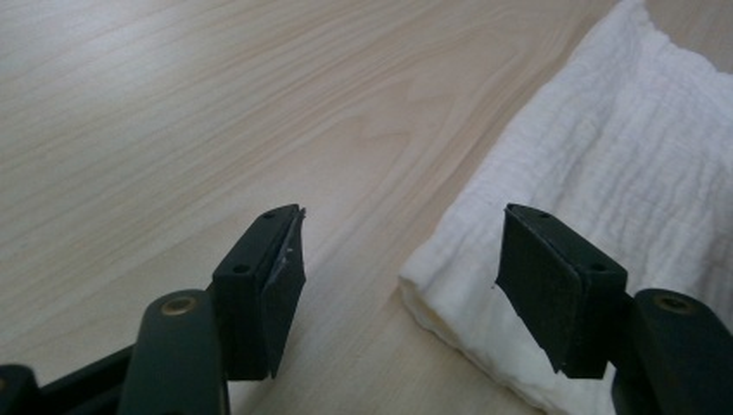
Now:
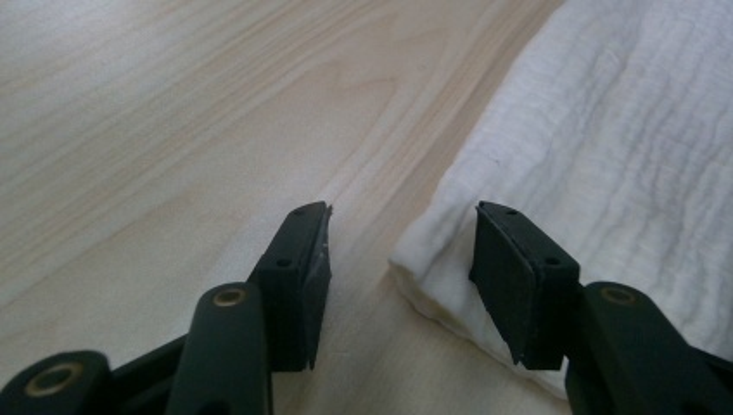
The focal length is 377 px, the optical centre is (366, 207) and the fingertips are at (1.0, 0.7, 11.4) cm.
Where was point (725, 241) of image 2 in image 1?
[680, 285]
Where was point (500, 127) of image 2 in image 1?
[493, 176]
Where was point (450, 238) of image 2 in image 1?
[449, 259]
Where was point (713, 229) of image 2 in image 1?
[671, 274]
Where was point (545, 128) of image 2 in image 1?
[531, 180]
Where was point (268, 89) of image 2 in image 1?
[304, 135]
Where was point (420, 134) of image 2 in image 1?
[428, 180]
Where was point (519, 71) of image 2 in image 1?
[511, 133]
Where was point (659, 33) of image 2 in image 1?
[630, 108]
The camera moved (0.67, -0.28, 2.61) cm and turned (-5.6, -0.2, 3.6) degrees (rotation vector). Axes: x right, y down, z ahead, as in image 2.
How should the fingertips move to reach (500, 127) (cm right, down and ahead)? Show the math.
Same point in image 1: (493, 176)
Lens distortion: small
Corrected for the turn = (493, 176) rotated by (5.6, 0.2, -3.6) degrees = (493, 130)
Disparity in x = 493 - 500 = -7 px, too small to triangulate
Depth ≈ 14.0 cm
Right of the camera = (x - centre x) · depth / focal length = (500 - 366) · 14.0 / 377 = 5.0 cm
Down from the camera = (y - centre y) · depth / focal length = (127 - 207) · 14.0 / 377 = -3.0 cm
From the fingertips = (right, down, depth) - fingertips = (5.0, -3.0, 14.0) - (1.0, 0.7, 11.4) = (4.0, -3.7, 2.6) cm
Between the fingers? no
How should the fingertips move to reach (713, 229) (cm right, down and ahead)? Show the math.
Same point in image 1: (671, 274)
Lens distortion: small
Corrected for the turn = (671, 274) rotated by (5.6, 0.2, -3.6) degrees = (673, 218)
Disparity in x = 673 - 713 = -40 px
Pixels from centre = 673 - 366 = 307 px
Depth = (focal length · move right - pixels from centre · move ahead) / disparity = (377 · 0.67 - 307 · 2.61) / (-40) = (252.59 - 801.27) / (-40) = -548.68 / (-40) = 13.7 cm
Right of the camera = (x - centre x) · depth / focal length = (713 - 366) · 13.7 / 377 = 12.6 cm
Down from the camera = (y - centre y) · depth / focal length = (229 - 207) · 13.7 / 377 = 0.8 cm
From the fingertips = (right, down, depth) - fingertips = (12.6, 0.8, 13.7) - (1.0, 0.7, 11.4) = (11.6, 0.1, 2.3) cm
Between the fingers? no
